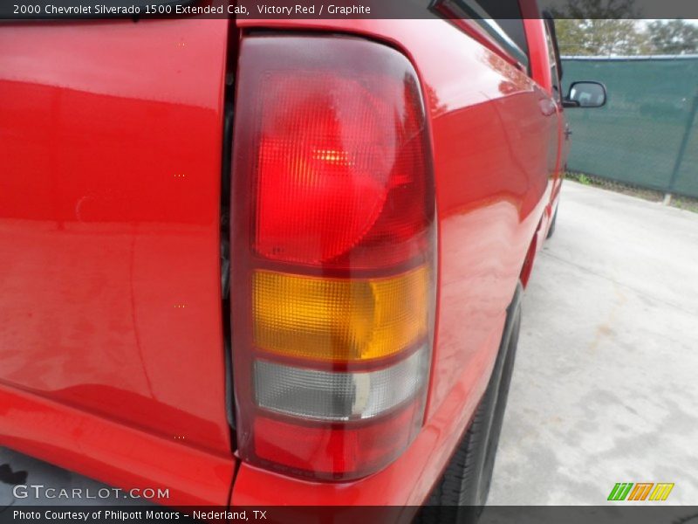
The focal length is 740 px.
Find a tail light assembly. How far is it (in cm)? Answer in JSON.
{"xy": [331, 255], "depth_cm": 70.5}
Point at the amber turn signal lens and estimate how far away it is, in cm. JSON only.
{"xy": [339, 315], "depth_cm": 72.0}
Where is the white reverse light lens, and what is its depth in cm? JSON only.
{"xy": [338, 389], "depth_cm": 74.0}
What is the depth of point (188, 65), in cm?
69.2
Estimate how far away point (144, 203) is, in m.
0.72
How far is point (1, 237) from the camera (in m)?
0.80
